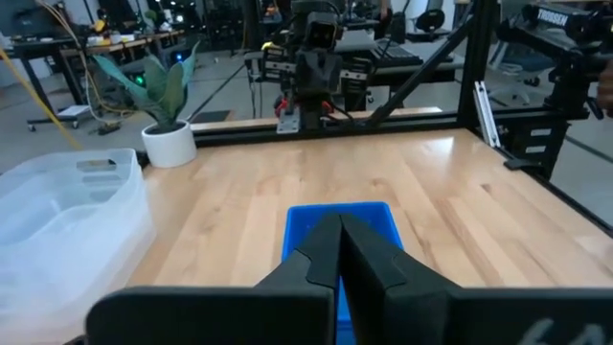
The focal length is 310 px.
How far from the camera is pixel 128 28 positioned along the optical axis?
4.295 meters

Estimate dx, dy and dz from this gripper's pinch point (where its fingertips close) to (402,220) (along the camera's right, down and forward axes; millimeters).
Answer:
(121, 44, 324)

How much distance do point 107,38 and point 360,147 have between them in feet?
14.442

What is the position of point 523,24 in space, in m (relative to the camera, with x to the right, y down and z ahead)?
(0.530, -0.374, 0.759)

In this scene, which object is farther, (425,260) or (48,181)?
(48,181)

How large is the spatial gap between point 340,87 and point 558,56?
1.794 feet

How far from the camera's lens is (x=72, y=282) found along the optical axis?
285 mm

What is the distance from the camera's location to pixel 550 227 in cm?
39.7

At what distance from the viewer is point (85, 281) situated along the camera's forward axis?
300mm

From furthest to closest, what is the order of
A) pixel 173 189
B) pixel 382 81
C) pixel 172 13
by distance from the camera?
pixel 172 13 → pixel 382 81 → pixel 173 189

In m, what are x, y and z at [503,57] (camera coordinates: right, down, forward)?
(2.146, -1.310, 3.395)

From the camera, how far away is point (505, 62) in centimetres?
341.2

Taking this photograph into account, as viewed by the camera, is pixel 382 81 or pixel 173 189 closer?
pixel 173 189

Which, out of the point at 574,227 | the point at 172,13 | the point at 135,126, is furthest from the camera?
the point at 172,13

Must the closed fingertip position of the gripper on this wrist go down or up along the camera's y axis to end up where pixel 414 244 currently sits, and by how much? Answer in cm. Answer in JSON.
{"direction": "down", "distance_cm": 6.8}

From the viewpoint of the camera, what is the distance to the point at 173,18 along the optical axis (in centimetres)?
458.3

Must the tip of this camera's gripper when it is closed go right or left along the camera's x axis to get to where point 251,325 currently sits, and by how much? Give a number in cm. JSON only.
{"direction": "left", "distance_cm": 1.7}

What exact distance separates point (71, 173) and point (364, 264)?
0.484 metres

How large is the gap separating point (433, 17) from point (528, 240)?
149.19 inches

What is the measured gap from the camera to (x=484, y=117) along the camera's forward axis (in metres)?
0.647

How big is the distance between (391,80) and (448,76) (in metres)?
0.189

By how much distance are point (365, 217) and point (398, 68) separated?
843 millimetres

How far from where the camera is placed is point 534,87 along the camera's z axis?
3.414m

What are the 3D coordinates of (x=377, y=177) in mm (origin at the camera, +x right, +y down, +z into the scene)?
(121, 4, 547)

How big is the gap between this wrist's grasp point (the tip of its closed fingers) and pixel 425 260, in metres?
0.296

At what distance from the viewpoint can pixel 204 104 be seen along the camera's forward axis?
357.2cm

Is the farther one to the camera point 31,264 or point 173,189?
point 173,189
